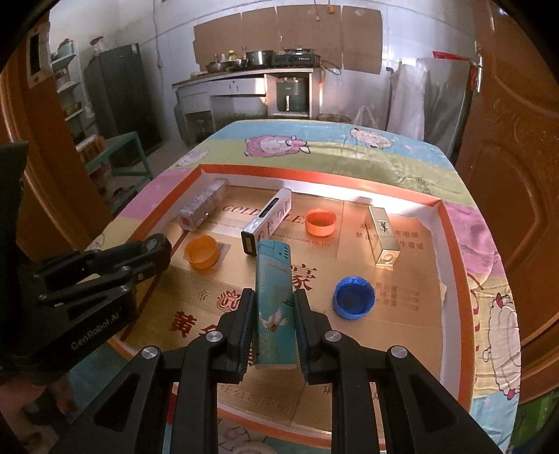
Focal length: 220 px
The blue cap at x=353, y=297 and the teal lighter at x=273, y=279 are 6.2 centimeters apart.
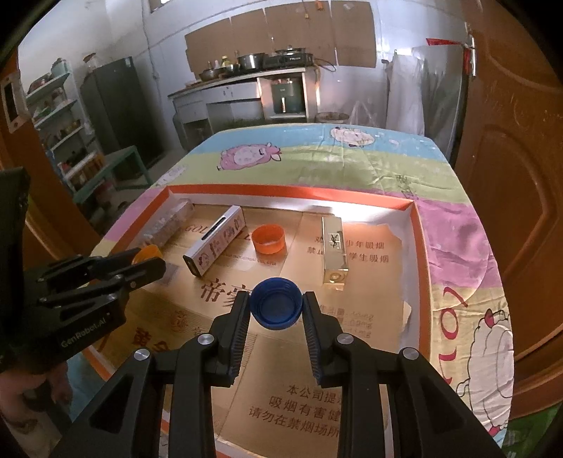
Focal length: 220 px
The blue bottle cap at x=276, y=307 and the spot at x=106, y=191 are 226.8 centimeters apart.
